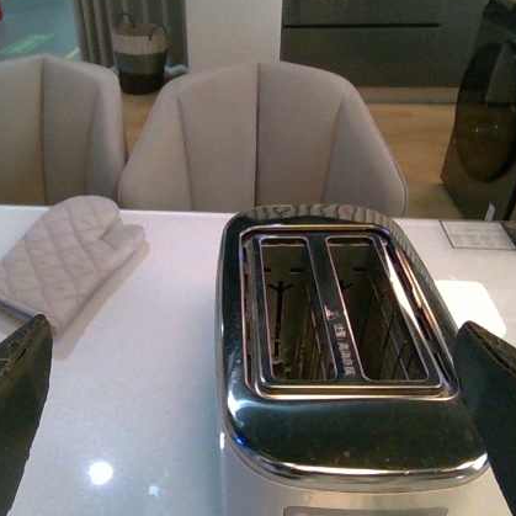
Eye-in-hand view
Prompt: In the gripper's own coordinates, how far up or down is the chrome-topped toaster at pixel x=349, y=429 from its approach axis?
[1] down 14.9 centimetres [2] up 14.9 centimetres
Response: 1

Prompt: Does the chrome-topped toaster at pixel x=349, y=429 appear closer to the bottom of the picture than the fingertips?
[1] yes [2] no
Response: 1

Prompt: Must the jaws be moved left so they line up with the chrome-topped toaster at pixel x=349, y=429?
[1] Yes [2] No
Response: 2

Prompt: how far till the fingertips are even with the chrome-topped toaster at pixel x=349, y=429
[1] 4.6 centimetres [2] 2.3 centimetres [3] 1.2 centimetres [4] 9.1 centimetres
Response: 4

